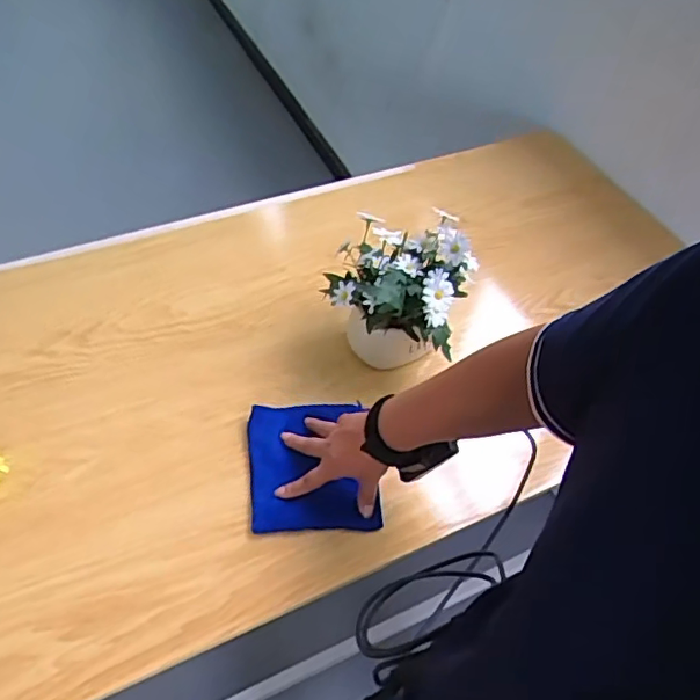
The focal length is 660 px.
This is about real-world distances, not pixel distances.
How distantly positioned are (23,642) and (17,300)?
1.447 ft

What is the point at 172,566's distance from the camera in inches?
26.57

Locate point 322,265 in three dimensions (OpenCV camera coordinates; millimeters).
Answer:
(-39, -120, 944)

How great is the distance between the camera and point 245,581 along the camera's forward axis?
2.204 ft

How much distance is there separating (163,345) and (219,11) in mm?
1996

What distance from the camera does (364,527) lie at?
0.709 m

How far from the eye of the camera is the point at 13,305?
86.4cm

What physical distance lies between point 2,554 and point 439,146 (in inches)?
87.65

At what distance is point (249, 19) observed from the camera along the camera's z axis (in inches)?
82.22

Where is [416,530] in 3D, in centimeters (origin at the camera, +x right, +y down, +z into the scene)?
(7.2, 19.4, 71.4)

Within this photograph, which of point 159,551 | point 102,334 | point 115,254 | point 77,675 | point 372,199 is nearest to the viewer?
point 77,675

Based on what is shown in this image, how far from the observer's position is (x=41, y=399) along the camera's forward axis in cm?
78.7

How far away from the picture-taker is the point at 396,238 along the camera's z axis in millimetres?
737

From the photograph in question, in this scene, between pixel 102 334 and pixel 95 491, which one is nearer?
pixel 95 491

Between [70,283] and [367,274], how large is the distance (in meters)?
0.414

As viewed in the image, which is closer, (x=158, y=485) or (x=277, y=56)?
(x=158, y=485)

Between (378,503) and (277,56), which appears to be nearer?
(378,503)

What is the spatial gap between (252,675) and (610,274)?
0.848 m

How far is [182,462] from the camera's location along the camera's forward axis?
747mm

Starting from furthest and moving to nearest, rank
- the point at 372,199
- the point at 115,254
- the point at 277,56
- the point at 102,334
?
1. the point at 277,56
2. the point at 372,199
3. the point at 115,254
4. the point at 102,334

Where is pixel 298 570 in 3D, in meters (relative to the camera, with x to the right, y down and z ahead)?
(-0.053, 0.227, 0.684)

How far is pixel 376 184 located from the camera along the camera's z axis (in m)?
1.049

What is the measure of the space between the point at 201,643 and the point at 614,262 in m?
0.774
